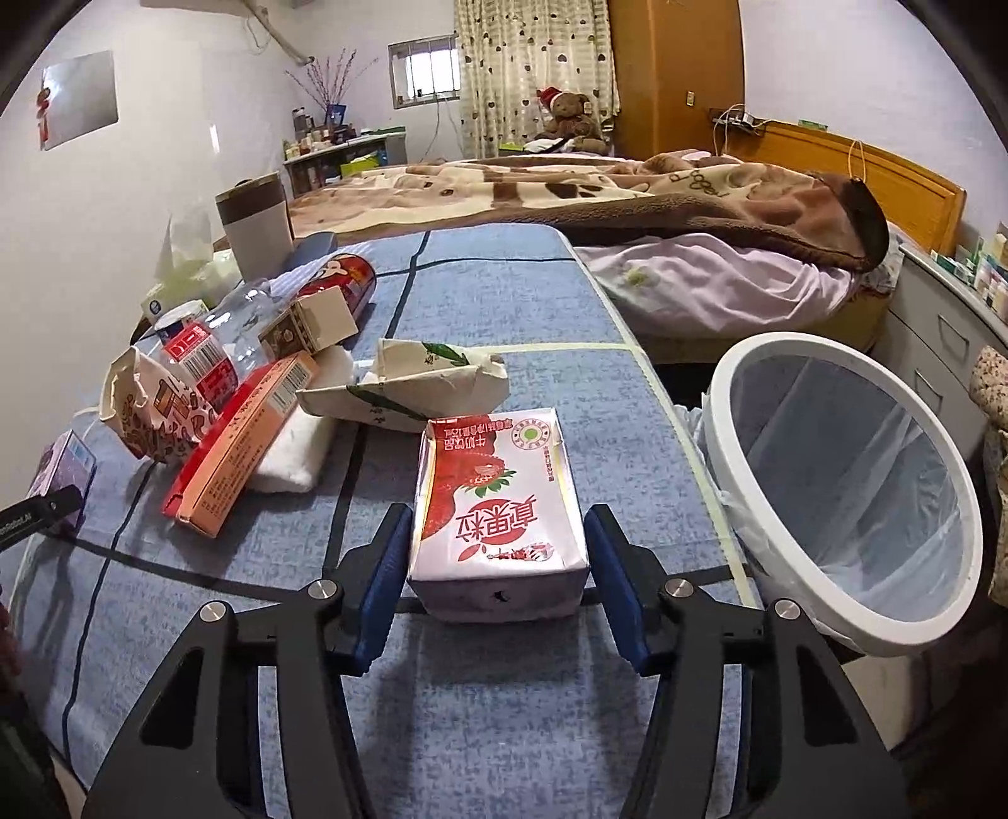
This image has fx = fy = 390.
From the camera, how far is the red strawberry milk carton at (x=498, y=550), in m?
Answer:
0.102 metres
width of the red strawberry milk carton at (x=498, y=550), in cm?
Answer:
4.9 centimetres
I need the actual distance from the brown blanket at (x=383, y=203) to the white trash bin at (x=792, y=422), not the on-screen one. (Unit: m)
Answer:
0.974 metres
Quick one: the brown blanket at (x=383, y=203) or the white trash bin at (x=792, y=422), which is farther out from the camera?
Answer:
the brown blanket
